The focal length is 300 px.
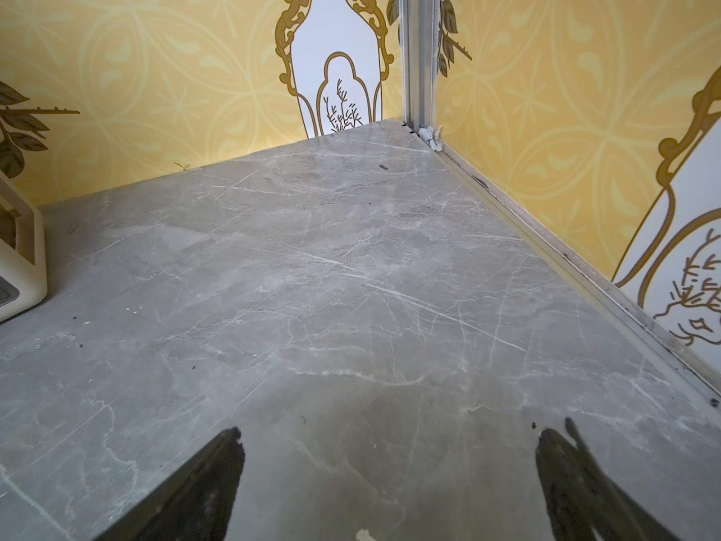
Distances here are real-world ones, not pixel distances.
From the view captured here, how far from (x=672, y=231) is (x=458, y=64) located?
28.9 centimetres

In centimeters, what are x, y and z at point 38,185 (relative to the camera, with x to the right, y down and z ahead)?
(-41.0, -10.1, 41.9)

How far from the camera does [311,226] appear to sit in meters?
0.304

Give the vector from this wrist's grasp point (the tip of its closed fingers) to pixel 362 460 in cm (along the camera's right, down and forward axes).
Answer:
(-0.6, 4.2, 6.4)

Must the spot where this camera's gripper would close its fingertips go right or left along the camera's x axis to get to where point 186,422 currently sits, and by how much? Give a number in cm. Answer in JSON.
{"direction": "left", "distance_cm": 11.0}

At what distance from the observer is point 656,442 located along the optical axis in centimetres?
14.5

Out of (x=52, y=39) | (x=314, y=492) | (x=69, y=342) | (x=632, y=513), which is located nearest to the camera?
(x=632, y=513)

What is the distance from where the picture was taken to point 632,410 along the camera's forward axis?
0.512 feet

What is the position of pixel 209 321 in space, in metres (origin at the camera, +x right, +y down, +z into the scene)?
(-0.113, 0.036, 0.238)

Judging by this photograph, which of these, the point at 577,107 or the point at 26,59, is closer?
the point at 577,107

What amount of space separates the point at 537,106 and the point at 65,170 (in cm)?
56.8

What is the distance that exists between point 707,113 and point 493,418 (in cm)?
22.0

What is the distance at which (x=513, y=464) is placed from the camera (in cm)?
14.7

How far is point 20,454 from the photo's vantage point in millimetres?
190

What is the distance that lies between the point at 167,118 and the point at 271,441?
1.372 feet

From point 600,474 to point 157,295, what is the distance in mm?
300

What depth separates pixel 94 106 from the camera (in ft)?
1.282

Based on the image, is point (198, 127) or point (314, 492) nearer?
point (314, 492)

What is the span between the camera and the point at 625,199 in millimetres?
234

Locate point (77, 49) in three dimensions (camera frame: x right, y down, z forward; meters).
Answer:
(-0.309, -0.226, 0.358)

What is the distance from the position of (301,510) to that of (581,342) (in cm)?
18.7

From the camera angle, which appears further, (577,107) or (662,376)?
(577,107)

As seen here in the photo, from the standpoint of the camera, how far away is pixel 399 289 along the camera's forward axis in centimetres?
23.4

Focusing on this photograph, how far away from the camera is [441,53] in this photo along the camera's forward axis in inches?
15.49

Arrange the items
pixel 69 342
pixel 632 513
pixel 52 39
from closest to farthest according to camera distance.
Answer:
pixel 632 513 → pixel 69 342 → pixel 52 39

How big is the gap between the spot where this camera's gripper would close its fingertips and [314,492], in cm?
8.3

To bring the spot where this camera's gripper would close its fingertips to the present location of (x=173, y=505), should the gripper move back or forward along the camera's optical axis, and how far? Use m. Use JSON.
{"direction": "back", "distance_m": 0.022}
